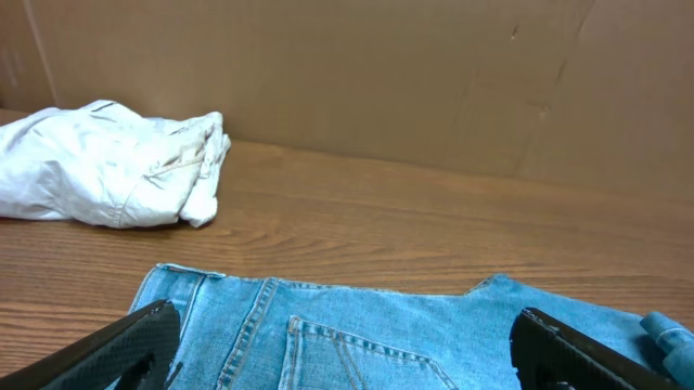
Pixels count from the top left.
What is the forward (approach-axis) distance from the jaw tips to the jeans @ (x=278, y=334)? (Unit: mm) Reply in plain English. Ignoring sideways offset, the jeans @ (x=278, y=334) is ahead of the fingertips along the tool axis by 134 millimeters.
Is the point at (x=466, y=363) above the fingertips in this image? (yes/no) No.
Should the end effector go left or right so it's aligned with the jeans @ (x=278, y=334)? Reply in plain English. To reach the jeans @ (x=278, y=334), the hand has to go left.
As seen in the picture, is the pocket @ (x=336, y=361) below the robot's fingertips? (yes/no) Yes.
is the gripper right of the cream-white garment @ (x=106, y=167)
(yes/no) Yes.
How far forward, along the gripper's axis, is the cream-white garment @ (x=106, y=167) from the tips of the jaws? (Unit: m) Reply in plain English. The remaining forward travel before the fingers are even with the cream-white garment @ (x=106, y=167) is 0.266 meters.
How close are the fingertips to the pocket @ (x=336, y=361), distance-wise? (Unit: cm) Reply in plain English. Right now, the pocket @ (x=336, y=361) is 19.9 centimeters from the gripper tips.
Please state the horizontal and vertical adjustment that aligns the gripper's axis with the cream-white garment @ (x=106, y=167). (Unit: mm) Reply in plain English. Aligning the claw with the cream-white garment @ (x=106, y=167) in the gripper's own frame takes 251 millimeters left and 60 millimeters down.
